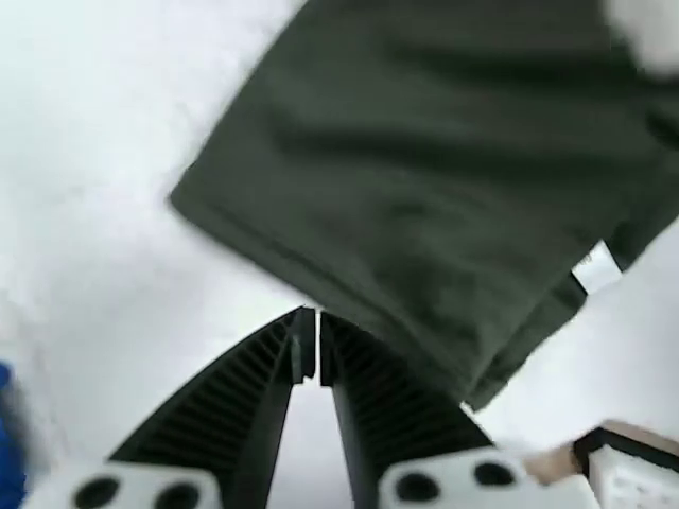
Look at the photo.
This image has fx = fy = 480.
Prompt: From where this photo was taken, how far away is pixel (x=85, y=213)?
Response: 22.5 cm.

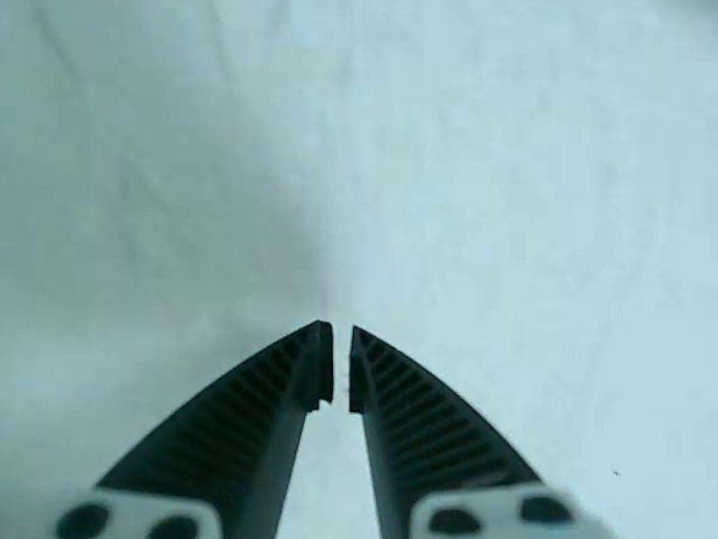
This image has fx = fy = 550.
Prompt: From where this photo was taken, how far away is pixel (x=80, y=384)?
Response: 13.5 cm.

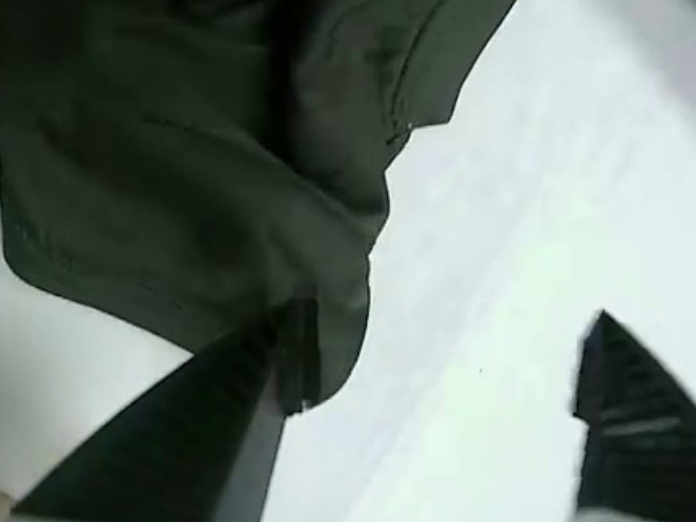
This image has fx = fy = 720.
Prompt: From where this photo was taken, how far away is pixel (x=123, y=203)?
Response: 20.7 cm.

